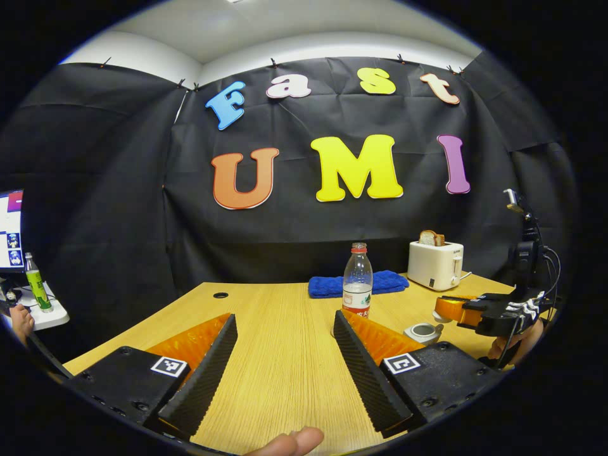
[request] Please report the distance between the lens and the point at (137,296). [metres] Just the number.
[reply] 0.547
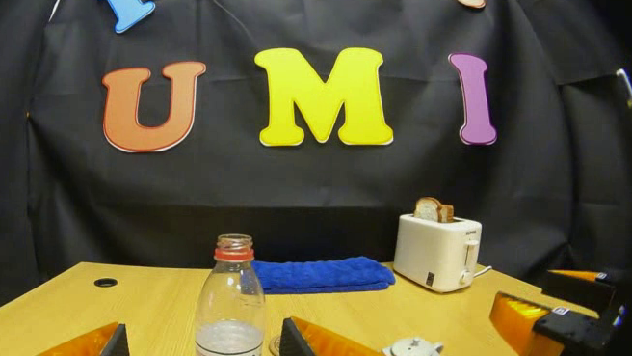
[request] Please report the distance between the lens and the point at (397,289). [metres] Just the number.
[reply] 0.608
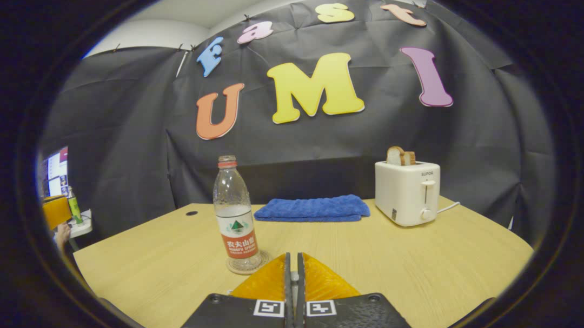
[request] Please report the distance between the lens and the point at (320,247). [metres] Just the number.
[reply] 0.336
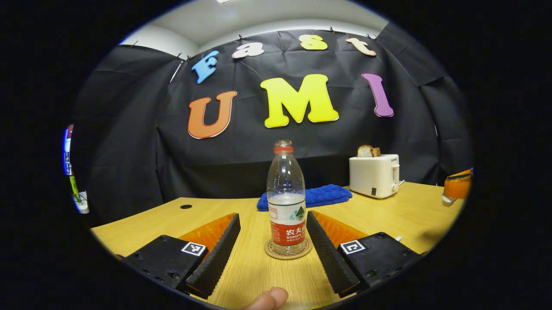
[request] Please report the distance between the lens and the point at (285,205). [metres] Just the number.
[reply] 0.176
